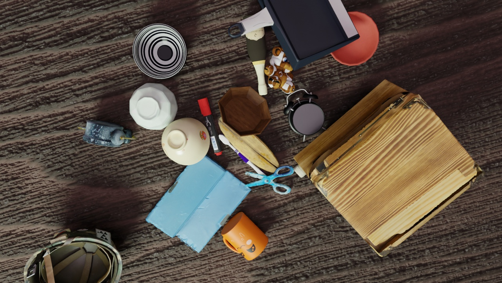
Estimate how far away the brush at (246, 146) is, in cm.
89.2
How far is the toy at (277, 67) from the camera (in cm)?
84.7
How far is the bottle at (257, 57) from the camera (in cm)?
85.2
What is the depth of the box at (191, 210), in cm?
92.7
